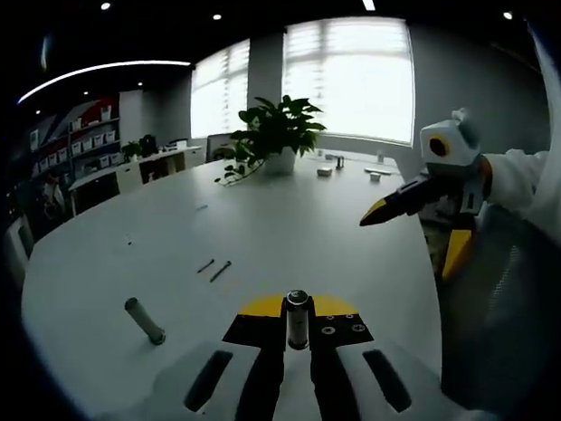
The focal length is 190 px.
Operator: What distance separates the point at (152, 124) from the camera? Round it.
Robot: Roughly 13 feet.
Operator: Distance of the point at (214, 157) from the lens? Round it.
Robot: The point at (214, 157) sits about 6 feet away.
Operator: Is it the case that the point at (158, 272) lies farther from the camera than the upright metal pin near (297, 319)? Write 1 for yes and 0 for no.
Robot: 1
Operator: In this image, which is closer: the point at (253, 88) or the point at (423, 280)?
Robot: I'd say the point at (423, 280).
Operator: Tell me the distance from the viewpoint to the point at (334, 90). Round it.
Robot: Estimated at 7 feet.
